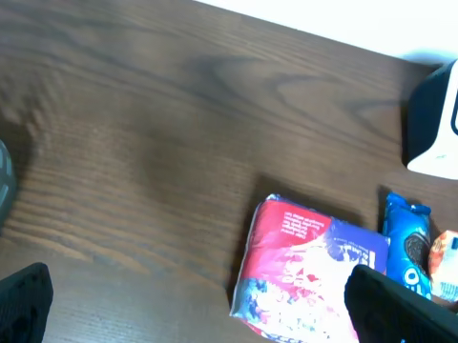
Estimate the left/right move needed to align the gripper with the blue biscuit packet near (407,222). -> Probably 23.0 centimeters right.
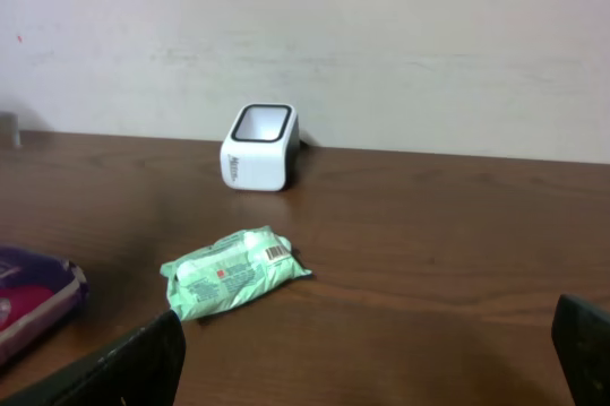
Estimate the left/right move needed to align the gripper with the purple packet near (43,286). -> Probably 24.2 centimeters left.
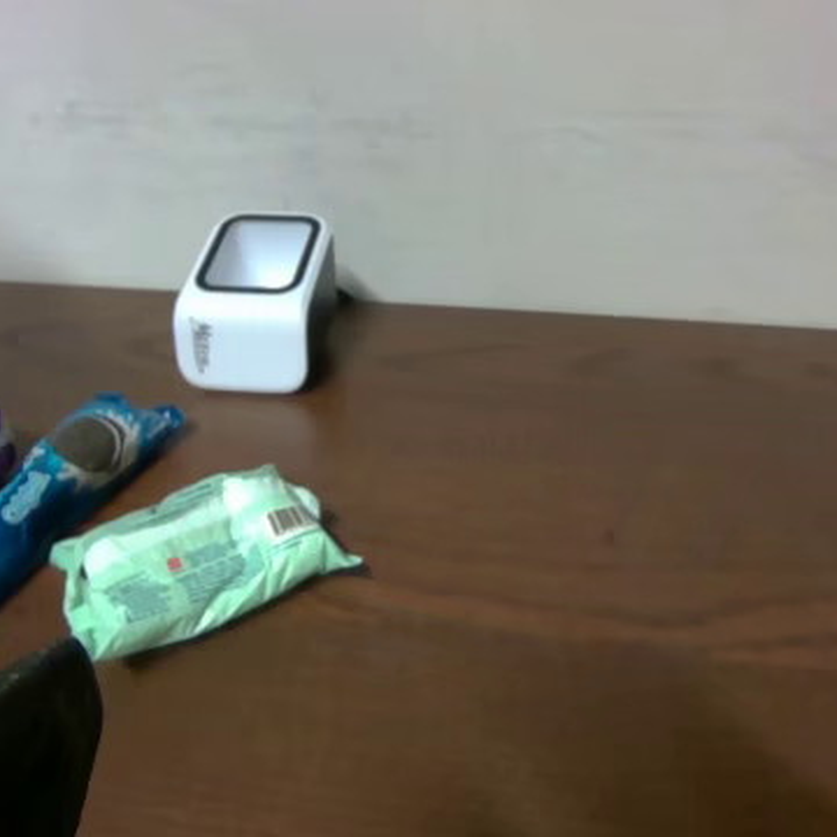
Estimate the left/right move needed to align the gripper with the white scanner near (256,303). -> Probably 12.8 centimeters left.
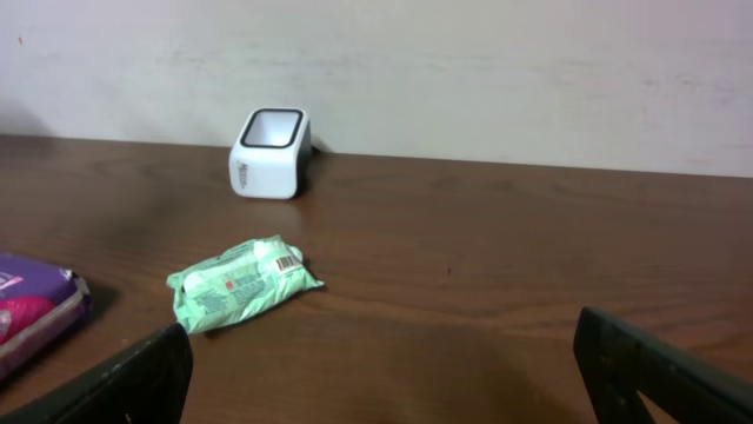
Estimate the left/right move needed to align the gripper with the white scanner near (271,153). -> Probably 12.8 centimeters left.
